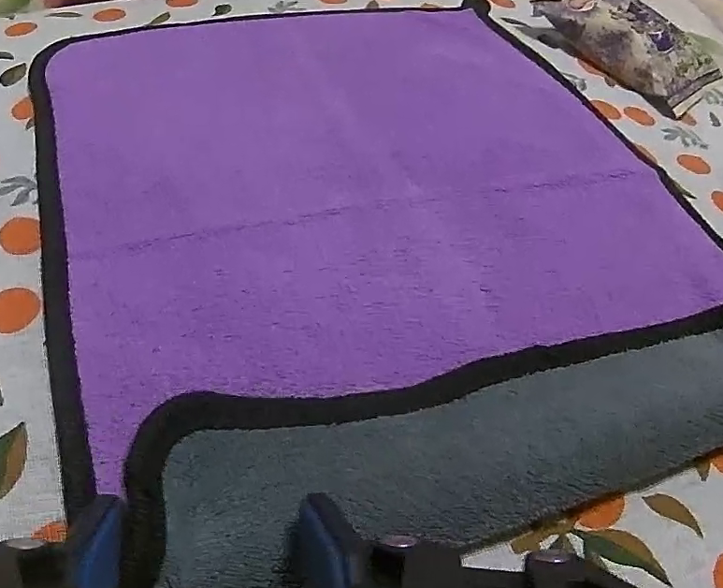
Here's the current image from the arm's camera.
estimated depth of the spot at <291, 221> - 0.26 m.
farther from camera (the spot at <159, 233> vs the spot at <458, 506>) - The spot at <159, 233>.
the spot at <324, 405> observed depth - 0.19 m.
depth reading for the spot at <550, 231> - 0.29 m.
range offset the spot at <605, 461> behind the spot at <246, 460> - 0.03 m.
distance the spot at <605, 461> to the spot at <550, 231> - 0.12 m.
